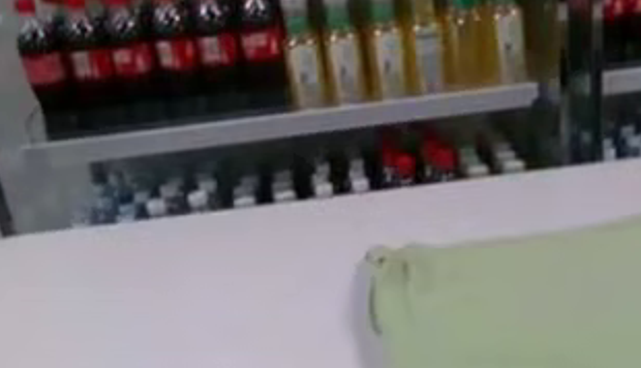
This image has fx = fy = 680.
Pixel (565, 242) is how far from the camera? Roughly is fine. 16 inches.
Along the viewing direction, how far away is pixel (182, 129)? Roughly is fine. 47 inches.
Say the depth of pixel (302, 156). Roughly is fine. 58 inches.
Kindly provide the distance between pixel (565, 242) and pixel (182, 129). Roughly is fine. 35 inches.
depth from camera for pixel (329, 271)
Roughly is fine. 16 inches.
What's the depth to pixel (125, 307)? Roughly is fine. 16 inches.
